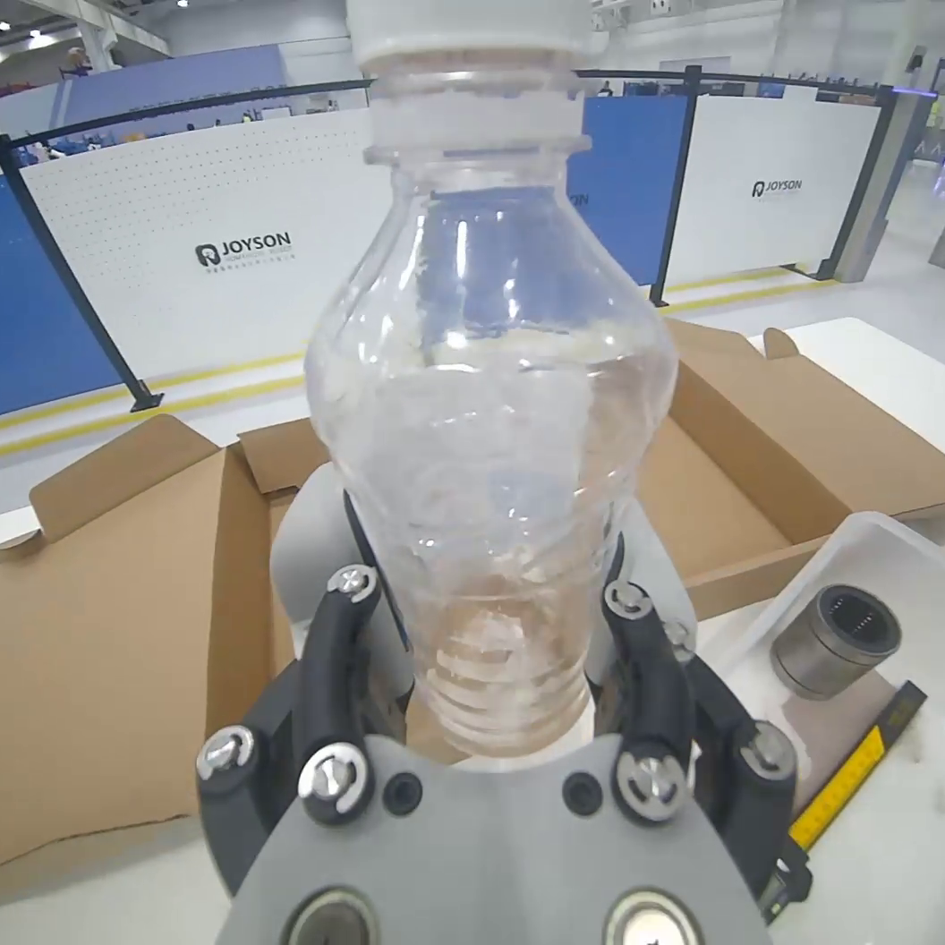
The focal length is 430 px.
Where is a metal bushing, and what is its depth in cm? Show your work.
Pixel: (845, 631)
Edges: (780, 679), (881, 603)
Apparent size = sqrt((881 - 780)^2 + (679 - 603)^2) = 126 px
Physical size: about 8.2 cm
Depth = focal length * physical size / apparent size = 430 * 8.2 / 126 = 28.0 cm
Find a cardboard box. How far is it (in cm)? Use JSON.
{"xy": [129, 628], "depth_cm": 28.8}
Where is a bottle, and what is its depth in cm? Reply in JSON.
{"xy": [506, 349], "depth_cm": 7.2}
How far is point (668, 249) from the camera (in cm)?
240.1
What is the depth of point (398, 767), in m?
0.06
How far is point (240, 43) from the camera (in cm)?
201.6
